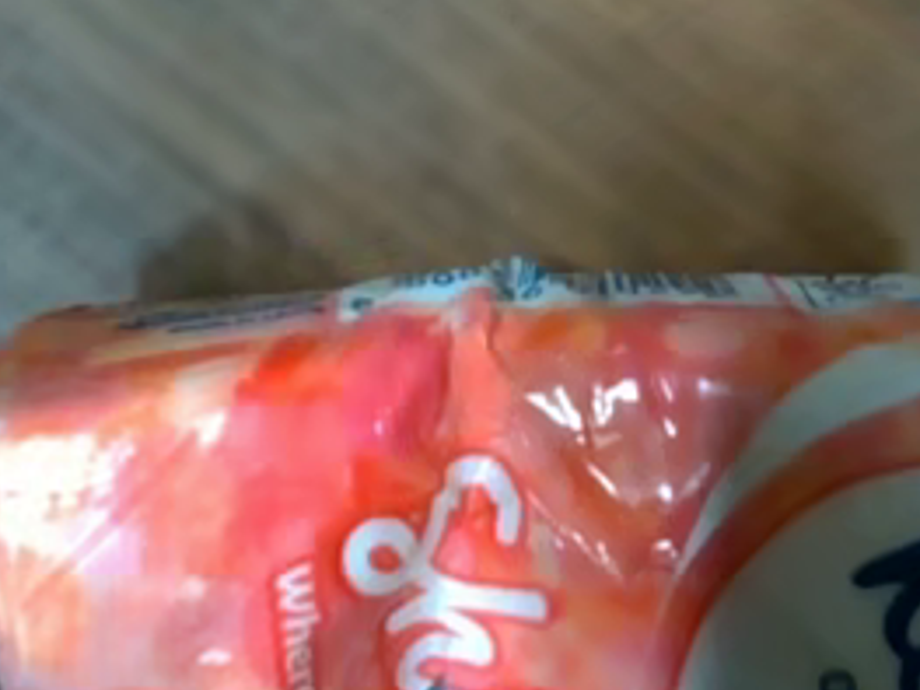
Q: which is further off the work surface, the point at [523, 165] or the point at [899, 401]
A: the point at [899, 401]
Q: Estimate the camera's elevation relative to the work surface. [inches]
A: about 3.6 inches
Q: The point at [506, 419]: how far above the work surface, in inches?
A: about 1.2 inches
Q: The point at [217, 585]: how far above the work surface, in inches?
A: about 1.3 inches
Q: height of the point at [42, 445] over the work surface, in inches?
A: about 1.3 inches
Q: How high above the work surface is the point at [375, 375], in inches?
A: about 1.2 inches
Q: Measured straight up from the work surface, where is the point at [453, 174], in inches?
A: about 0.0 inches
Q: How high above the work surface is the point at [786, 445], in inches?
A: about 1.2 inches
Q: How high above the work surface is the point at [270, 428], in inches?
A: about 1.3 inches
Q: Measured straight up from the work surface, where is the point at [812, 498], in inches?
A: about 1.2 inches
